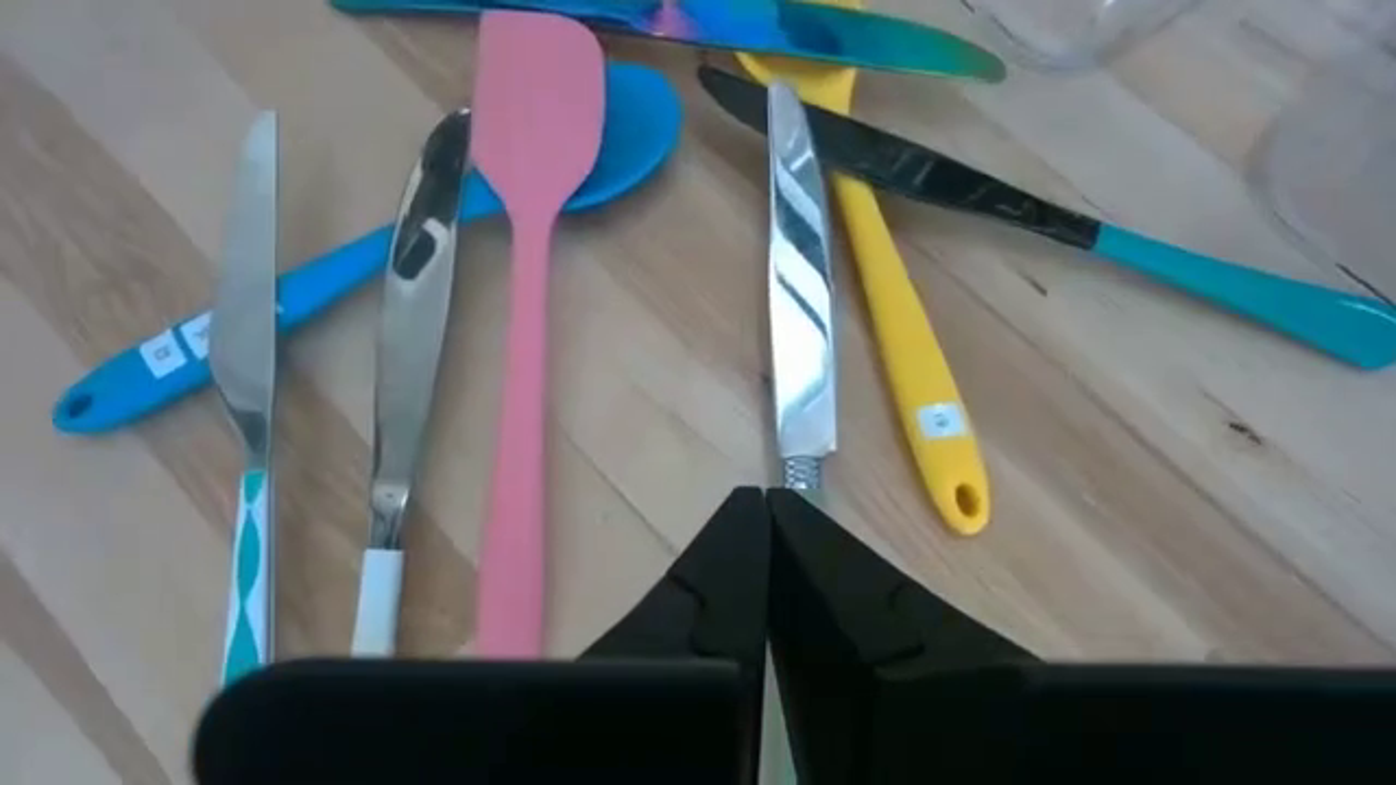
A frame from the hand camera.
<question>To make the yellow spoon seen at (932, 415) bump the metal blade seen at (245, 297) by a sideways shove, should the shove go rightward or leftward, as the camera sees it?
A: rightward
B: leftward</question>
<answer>B</answer>
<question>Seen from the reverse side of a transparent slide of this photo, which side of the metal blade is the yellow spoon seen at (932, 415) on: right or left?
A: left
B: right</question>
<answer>A</answer>
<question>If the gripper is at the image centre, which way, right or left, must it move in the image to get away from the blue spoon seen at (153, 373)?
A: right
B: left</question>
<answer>A</answer>
